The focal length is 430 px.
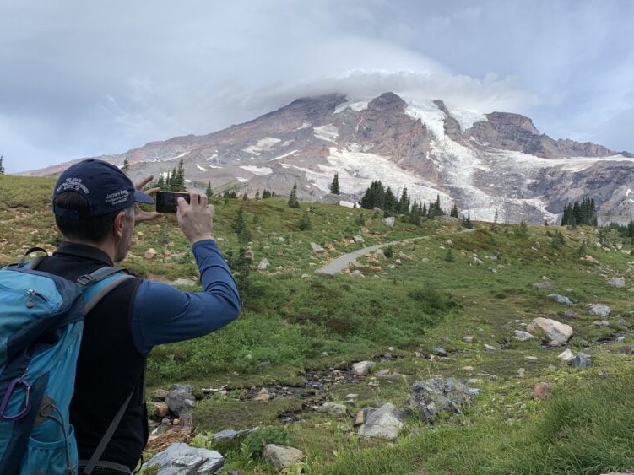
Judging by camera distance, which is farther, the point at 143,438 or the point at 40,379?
the point at 143,438

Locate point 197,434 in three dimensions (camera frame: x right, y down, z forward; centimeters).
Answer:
(-212, 353, 781)

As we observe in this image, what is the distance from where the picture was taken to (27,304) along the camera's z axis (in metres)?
1.98

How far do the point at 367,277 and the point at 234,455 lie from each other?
21.0 meters

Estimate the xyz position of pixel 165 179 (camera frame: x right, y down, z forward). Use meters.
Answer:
(-21.25, -8.15, 61.13)

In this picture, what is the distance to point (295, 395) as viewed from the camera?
1109cm

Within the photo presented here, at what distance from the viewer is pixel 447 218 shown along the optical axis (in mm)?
74340

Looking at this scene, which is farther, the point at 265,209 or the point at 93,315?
the point at 265,209

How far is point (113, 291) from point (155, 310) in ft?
0.78

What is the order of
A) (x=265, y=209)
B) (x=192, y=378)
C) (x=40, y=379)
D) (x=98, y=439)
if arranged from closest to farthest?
(x=40, y=379) < (x=98, y=439) < (x=192, y=378) < (x=265, y=209)

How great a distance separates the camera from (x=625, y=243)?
7690cm

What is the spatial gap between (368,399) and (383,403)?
1110mm

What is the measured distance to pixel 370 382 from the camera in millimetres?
11709

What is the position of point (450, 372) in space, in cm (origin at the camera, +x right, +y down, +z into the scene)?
(375, 379, 1200)

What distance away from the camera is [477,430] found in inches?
239

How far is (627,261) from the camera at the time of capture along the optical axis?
50085mm

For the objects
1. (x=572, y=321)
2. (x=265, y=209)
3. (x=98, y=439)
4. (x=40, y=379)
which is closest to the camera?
(x=40, y=379)

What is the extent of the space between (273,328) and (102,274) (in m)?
13.3

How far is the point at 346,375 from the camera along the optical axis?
510 inches

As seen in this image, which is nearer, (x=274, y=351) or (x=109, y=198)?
(x=109, y=198)

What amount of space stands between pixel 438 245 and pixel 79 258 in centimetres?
4270

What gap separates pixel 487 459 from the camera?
4.57m

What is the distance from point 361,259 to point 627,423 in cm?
2959
